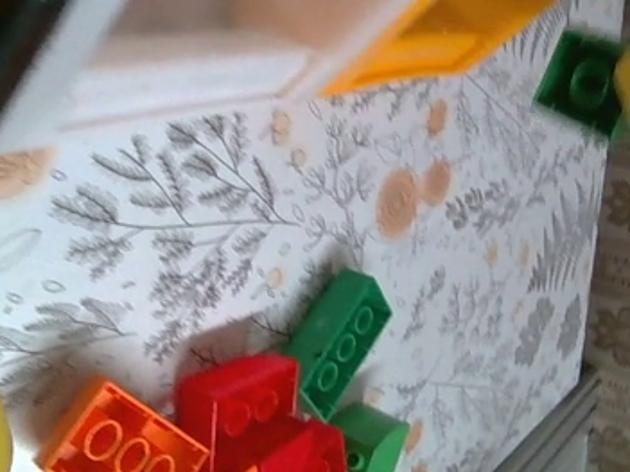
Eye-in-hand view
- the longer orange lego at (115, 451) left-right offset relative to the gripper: 74 mm left
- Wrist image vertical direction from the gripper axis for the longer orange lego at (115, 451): Down
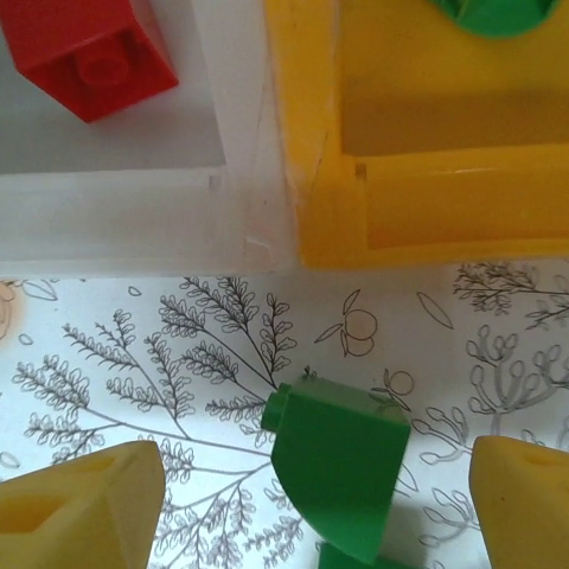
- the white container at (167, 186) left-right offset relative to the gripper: 31 mm left
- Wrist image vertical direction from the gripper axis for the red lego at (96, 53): Up
